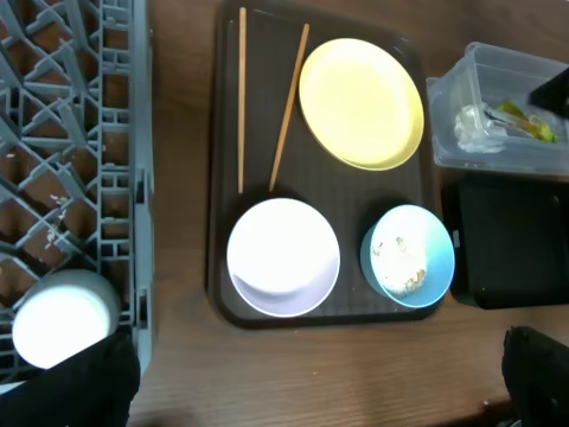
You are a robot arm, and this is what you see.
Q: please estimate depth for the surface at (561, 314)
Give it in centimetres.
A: Approximately 56.3 cm
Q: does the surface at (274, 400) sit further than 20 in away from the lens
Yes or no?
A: No
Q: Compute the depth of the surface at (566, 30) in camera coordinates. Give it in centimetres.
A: Approximately 71.6 cm
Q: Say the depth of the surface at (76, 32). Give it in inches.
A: Approximately 15.7 in
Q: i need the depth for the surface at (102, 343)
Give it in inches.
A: Approximately 3.4 in
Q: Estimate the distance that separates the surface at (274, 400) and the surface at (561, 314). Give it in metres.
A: Approximately 0.469 m
